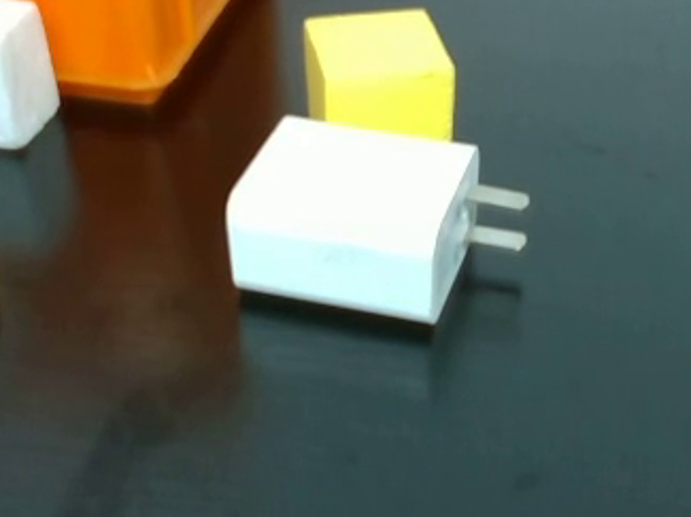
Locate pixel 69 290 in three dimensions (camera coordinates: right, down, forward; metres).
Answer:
(-0.075, 0.009, 0.361)

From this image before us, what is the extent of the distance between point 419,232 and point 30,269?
11.2cm

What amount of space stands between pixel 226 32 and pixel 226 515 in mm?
240

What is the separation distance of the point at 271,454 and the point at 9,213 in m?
0.129

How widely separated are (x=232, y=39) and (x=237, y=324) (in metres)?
0.166

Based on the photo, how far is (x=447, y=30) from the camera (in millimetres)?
492

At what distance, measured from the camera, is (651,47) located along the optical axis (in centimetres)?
48.3

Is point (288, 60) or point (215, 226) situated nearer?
point (215, 226)

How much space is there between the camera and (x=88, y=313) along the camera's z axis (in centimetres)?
35.2

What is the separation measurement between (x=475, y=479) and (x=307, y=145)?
0.371 feet

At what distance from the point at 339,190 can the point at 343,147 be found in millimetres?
21

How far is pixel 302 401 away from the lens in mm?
323

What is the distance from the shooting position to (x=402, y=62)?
39.5 cm

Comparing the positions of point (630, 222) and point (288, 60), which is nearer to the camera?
point (630, 222)

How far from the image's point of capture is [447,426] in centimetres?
31.4

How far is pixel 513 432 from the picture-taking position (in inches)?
12.26

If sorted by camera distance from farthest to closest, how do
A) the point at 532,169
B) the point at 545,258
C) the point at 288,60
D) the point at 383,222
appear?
1. the point at 288,60
2. the point at 532,169
3. the point at 545,258
4. the point at 383,222

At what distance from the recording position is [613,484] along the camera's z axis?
0.297 m

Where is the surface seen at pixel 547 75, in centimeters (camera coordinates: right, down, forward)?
(7.3, -6.6, 46.5)

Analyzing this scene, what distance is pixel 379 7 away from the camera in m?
0.510

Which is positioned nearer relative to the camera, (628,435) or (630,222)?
(628,435)

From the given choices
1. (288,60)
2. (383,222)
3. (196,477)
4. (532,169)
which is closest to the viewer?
(196,477)

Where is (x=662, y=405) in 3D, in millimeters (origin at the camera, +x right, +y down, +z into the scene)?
(80, 37, 318)
